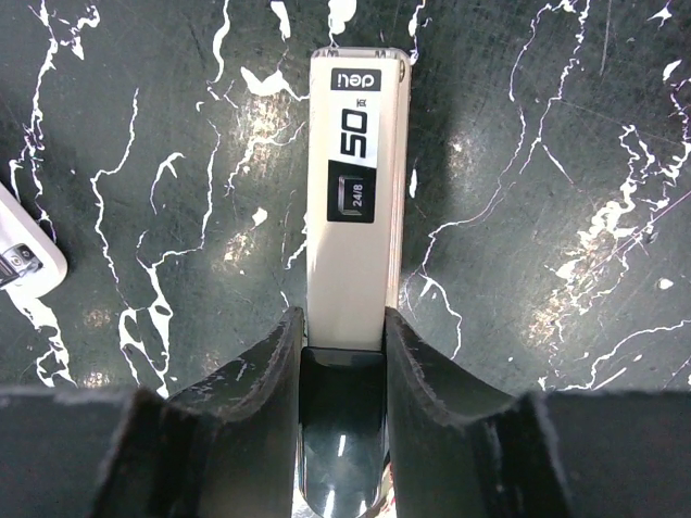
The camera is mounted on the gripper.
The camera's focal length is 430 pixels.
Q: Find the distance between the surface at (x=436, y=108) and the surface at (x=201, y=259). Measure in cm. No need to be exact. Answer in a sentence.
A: A string stretched from the surface at (x=436, y=108) to the surface at (x=201, y=259) would measure 11 cm.
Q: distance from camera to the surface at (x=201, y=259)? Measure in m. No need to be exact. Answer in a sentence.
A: The depth of the surface at (x=201, y=259) is 0.18 m.
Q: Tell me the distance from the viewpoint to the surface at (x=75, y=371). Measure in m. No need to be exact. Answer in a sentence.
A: Along the camera's viewing axis, the surface at (x=75, y=371) is 0.21 m out.
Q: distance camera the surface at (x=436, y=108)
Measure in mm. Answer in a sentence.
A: Measured from the camera, the surface at (x=436, y=108) is 143 mm away.
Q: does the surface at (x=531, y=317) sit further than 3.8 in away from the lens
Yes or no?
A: yes
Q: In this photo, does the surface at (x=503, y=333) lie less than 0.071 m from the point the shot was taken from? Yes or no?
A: no
